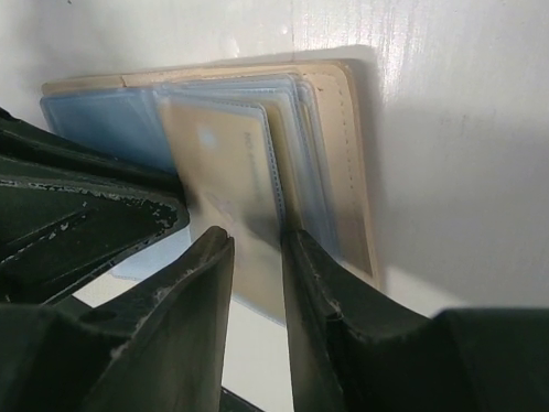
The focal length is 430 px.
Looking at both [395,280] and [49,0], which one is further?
[49,0]

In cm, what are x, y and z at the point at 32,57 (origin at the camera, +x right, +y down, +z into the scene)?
(-11.8, -7.2, 20.2)

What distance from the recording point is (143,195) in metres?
0.162

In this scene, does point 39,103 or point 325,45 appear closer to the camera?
point 325,45

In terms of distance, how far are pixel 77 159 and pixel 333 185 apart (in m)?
0.103

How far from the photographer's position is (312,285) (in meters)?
0.090

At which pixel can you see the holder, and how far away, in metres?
[351,163], 0.135 metres

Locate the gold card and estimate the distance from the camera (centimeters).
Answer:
[224, 158], 15.6 centimeters

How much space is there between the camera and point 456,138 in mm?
120

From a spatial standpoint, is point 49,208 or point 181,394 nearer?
point 181,394

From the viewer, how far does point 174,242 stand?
205mm

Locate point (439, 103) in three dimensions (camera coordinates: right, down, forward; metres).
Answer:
(0.045, -0.028, 0.118)

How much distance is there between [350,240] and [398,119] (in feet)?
0.150

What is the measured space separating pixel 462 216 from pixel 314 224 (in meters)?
0.048

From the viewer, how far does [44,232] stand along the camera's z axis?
15.7 centimetres

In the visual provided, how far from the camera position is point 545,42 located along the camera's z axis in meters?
0.099

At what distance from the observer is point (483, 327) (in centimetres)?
3.2

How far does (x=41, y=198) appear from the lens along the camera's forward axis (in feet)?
0.498

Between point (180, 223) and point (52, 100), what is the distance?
0.097 m
